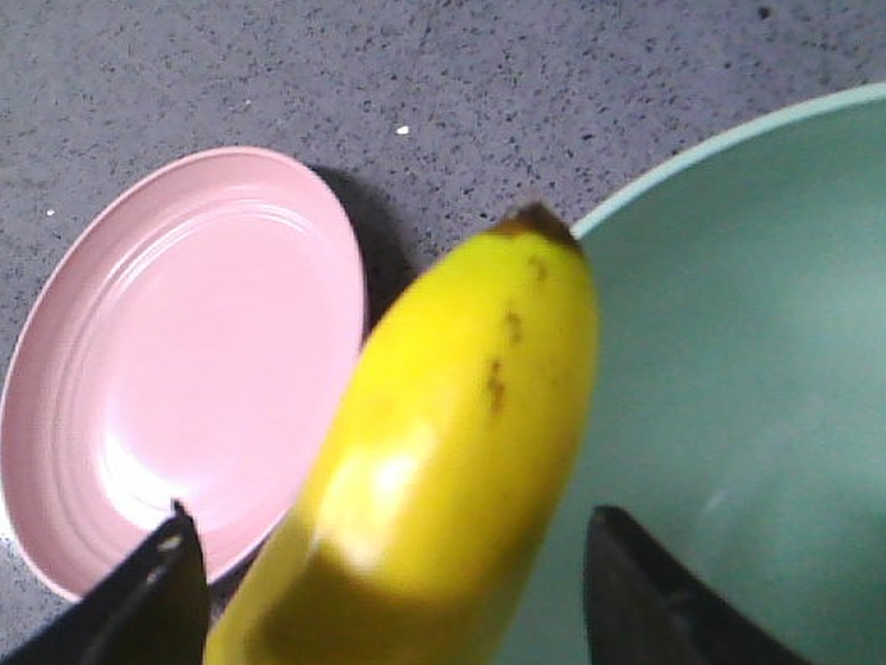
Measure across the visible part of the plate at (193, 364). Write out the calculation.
Actual size ≈ 19.7 cm
Edges: (73, 597), (278, 153)
Size in the image = √((278 - 73)² + (597 - 153)²) = 489 px
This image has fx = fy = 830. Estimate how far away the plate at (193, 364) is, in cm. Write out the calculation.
Distance = focal length × actual size / size in the image = 830 × 19.7 / 489 = 33.4 cm
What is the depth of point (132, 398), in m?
0.375
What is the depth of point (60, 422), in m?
0.386
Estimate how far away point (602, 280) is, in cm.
19.5
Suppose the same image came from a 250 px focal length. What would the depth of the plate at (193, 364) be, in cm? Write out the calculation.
Distance = focal length × actual size / size in the image = 250 × 19.7 / 489 = 10.1 cm
